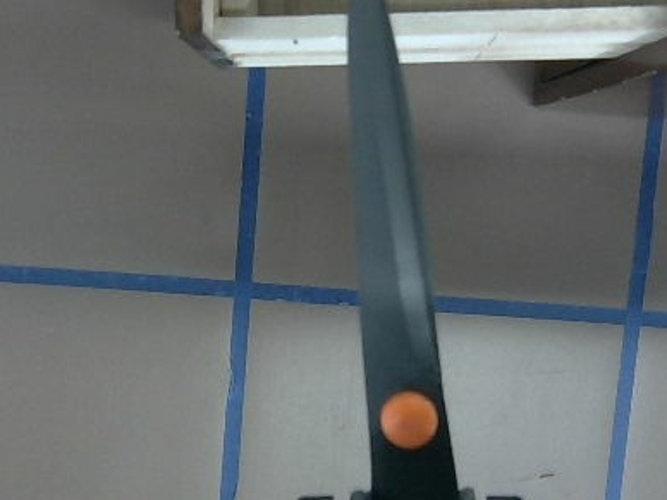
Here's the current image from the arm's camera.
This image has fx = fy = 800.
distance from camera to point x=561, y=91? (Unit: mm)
Approx. 419 millimeters
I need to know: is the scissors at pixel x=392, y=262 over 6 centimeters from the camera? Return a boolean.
True
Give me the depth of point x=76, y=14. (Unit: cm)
Approx. 44.5 centimeters
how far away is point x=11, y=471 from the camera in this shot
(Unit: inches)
Approx. 18.3 inches
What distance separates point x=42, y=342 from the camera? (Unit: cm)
Approx. 46.0 centimeters
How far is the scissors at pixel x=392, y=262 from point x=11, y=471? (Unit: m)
Approx. 0.399 meters
